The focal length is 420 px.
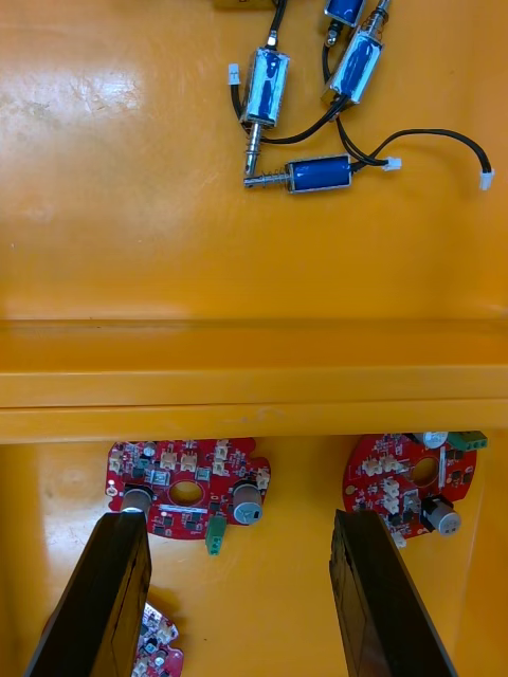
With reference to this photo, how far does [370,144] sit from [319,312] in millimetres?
89

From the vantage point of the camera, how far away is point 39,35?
185mm

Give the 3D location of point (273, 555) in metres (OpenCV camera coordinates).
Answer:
(0.019, 0.145, 0.263)

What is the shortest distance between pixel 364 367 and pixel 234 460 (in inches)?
4.02

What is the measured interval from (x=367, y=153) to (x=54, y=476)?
0.246 meters

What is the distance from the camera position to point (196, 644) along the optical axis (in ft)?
0.909

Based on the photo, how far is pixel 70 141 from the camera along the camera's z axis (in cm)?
19.7

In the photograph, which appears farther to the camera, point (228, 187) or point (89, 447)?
point (89, 447)

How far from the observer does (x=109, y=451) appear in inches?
9.27

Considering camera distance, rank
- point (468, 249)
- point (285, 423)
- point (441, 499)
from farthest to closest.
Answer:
point (441, 499)
point (468, 249)
point (285, 423)

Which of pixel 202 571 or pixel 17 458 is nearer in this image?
pixel 17 458

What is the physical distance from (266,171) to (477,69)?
0.115 metres

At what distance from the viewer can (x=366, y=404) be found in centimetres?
17.2

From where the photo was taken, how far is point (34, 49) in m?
0.186

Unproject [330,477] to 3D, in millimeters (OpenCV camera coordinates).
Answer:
(52, 90, 251)

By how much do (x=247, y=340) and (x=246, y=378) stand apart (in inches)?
1.38

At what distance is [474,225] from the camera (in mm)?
222

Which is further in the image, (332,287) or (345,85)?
(332,287)

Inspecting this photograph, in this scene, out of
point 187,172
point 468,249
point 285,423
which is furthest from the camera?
point 468,249

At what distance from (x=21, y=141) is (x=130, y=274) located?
0.079 m

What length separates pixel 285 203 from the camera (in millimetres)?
212

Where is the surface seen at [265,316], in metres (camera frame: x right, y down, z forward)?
(0.011, -0.006, 0.225)

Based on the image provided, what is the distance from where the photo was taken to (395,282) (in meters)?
0.227
